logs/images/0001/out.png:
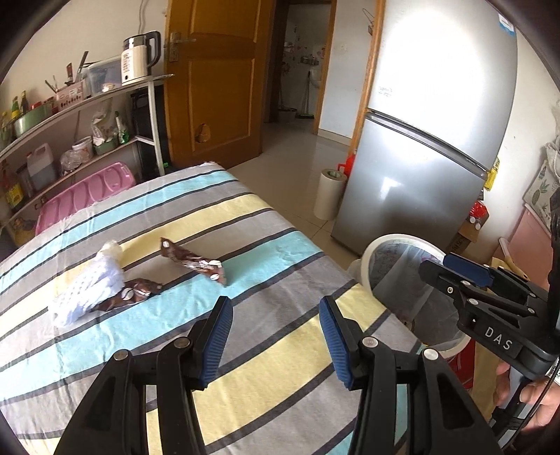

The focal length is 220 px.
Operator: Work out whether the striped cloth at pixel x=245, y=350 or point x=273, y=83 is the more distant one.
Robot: point x=273, y=83
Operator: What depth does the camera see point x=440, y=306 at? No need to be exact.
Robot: 0.34 metres
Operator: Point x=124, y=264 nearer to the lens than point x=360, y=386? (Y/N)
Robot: N
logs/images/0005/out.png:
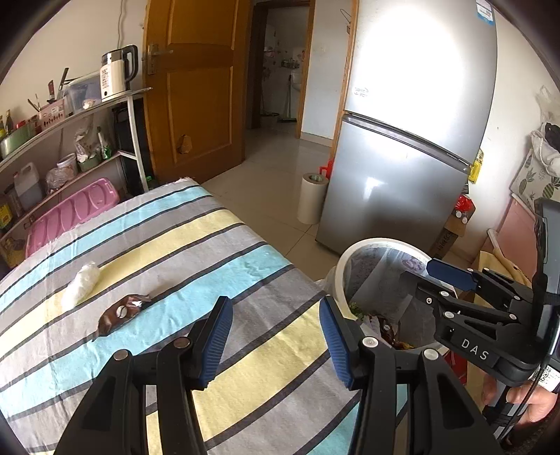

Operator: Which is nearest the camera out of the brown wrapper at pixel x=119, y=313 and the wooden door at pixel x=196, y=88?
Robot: the brown wrapper
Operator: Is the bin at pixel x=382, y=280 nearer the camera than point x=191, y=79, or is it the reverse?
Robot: the bin at pixel x=382, y=280
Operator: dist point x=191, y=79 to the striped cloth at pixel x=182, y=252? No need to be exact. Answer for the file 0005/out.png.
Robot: 1.21 metres
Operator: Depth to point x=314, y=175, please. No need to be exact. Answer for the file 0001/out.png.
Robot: 1.53 metres
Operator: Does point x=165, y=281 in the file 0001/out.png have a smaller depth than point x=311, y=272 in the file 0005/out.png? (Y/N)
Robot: Y
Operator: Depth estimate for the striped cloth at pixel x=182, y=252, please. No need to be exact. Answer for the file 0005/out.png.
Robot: 0.26 metres
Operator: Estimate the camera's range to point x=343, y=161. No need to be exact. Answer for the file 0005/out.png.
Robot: 0.71 metres
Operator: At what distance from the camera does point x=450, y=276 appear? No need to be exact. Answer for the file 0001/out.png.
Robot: 0.13 metres
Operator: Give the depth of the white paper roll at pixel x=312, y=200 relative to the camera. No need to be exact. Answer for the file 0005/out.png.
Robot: 1.05 metres
